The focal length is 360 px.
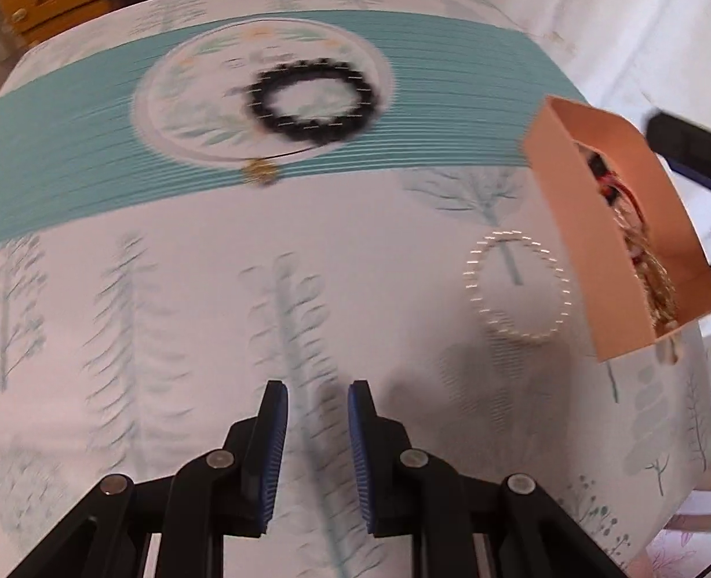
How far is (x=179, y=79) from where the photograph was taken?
223 mm

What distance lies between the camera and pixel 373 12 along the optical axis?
0.29 meters

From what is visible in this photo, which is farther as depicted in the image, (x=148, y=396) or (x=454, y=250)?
(x=454, y=250)

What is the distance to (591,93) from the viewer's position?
428 millimetres

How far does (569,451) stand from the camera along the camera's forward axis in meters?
0.16

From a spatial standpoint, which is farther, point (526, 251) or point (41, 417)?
point (526, 251)

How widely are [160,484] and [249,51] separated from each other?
306 mm

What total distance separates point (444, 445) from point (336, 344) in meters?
0.07

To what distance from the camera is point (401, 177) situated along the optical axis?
0.677 ft

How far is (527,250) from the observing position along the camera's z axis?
0.656ft

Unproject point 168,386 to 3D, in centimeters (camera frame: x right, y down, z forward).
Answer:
(-8.8, 4.7, 14.8)

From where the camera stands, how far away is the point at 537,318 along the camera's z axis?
0.18m

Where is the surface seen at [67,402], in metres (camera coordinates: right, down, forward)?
(-0.150, 0.060, 0.135)

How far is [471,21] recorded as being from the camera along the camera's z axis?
0.31 m

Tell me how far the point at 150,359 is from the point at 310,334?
0.265 ft

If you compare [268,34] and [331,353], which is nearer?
[331,353]

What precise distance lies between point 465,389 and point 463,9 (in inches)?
17.03

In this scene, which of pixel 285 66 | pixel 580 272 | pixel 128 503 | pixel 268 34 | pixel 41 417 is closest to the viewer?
pixel 128 503

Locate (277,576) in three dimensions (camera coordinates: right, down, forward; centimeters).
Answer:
(-3.2, 13.4, 12.3)

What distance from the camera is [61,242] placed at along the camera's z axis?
0.17 m

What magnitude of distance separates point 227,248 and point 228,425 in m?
0.09

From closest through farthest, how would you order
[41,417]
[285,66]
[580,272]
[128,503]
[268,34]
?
1. [128,503]
2. [41,417]
3. [580,272]
4. [285,66]
5. [268,34]

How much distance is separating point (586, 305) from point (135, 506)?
0.24 metres
